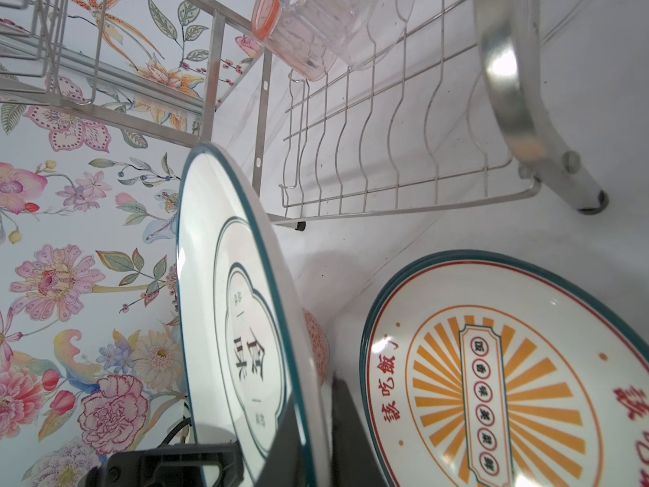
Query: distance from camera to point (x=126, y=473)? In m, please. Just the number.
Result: 0.19
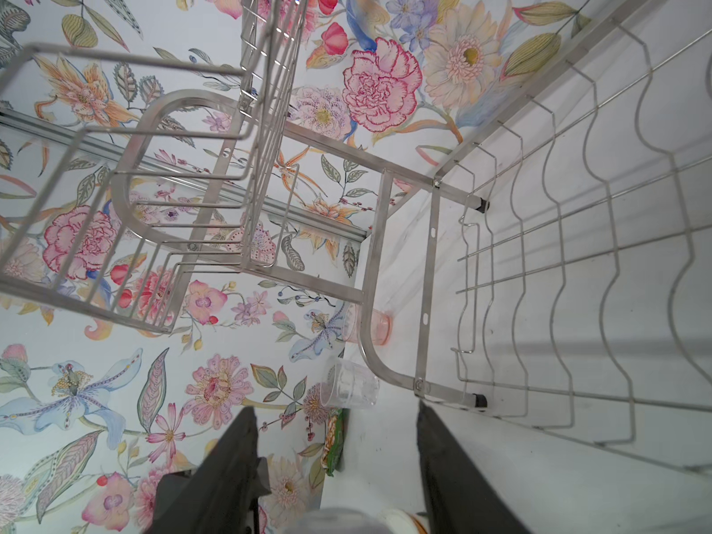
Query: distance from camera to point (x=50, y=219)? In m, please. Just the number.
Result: 0.65
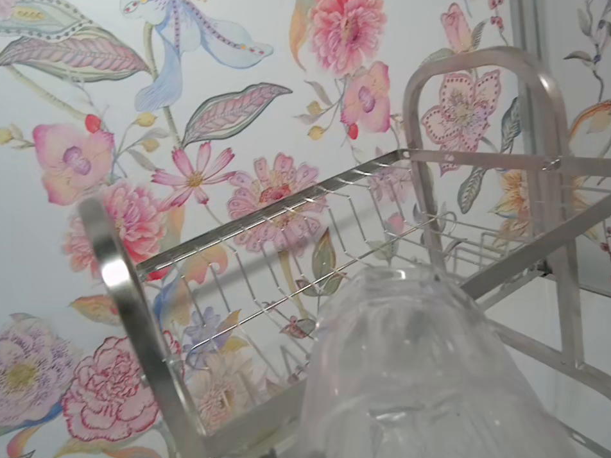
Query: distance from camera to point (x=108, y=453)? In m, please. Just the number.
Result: 0.56
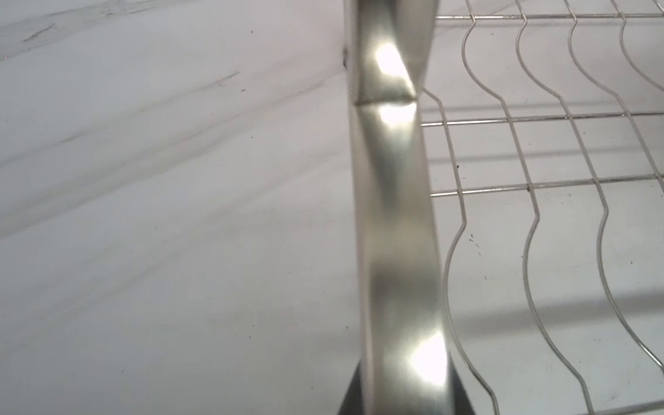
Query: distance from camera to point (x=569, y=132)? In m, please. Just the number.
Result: 0.23
